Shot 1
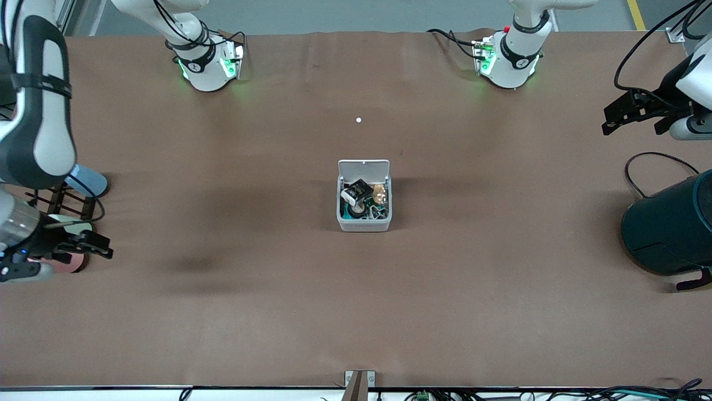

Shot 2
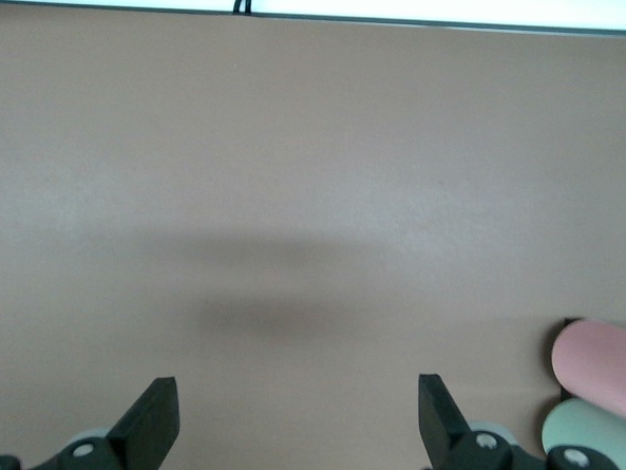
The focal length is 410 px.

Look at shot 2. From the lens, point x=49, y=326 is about 18.2 in away.
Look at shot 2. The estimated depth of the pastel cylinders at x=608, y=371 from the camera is 13.0 in.
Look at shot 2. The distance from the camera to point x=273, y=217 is 17.4 in.
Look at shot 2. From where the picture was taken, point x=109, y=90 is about 18.0 in away.
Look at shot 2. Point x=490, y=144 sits 16.5 in from the camera.
